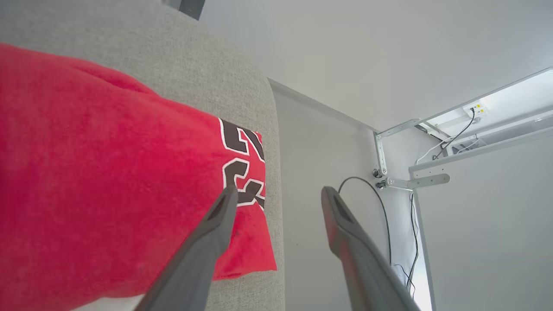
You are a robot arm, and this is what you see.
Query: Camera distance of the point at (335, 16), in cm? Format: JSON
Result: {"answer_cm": 46.9}
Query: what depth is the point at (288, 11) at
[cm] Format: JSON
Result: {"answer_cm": 45.1}
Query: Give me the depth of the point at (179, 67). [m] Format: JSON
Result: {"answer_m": 0.227}
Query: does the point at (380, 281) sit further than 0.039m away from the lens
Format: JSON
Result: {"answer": true}
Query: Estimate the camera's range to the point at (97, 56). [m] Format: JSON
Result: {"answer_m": 0.179}
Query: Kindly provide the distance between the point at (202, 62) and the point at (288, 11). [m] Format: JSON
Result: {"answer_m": 0.316}
